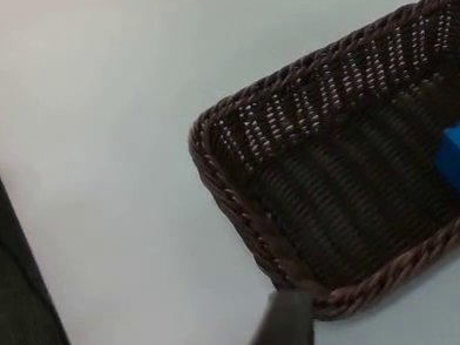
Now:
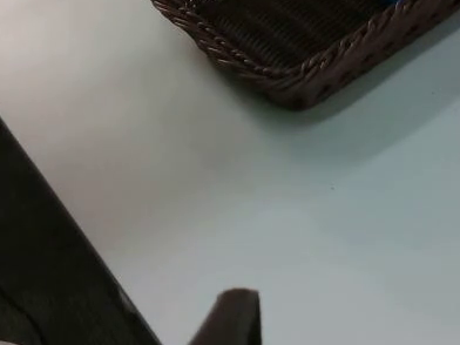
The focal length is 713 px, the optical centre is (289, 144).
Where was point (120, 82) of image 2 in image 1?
[158, 233]
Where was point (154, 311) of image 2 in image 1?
out of view
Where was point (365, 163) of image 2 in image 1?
out of view
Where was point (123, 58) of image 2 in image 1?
[164, 201]
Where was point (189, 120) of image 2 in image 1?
[223, 295]
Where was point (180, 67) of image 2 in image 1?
[220, 223]
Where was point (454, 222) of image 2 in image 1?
out of view
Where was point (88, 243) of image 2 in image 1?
out of view
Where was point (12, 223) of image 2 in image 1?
hidden
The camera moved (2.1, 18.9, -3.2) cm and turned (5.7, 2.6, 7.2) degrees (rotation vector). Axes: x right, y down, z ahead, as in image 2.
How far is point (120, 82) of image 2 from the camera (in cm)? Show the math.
Match in image 1: (158, 233)
Lens distortion: small
With the camera's turn undone = (158, 233) rotated by (-5.7, -2.6, -7.2) degrees = (139, 326)
Disparity in y = 326 - 82 = 244 px
Pixels from centre = 326 - 144 = 182 px
Depth = (focal length * move down - pixels from centre * move ahead) / disparity = (713 * 18.9 - 182 * (-3.2)) / 244 = (13475.7 - (-582.4)) / 244 = 14058.1 / 244 = 57.6 cm
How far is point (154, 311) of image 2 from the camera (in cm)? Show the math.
Match in image 1: out of view, so can't triangulate
Depth by eye ~ 43.9 cm
